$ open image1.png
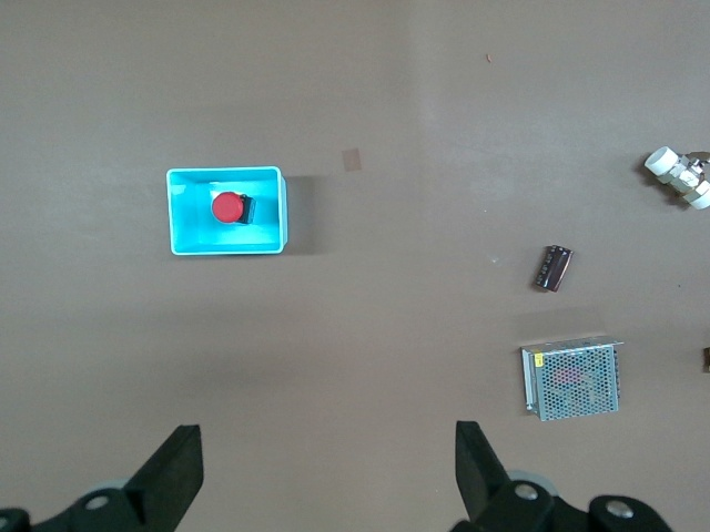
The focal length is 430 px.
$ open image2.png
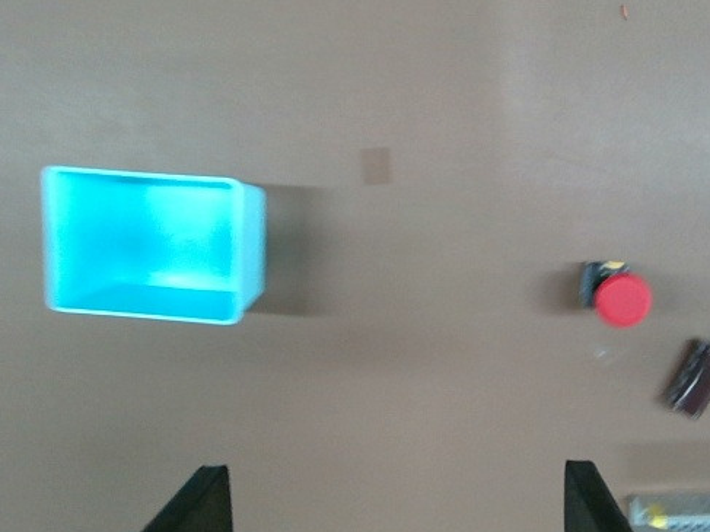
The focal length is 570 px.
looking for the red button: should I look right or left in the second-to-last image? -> Left.
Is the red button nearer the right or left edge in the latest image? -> Right.
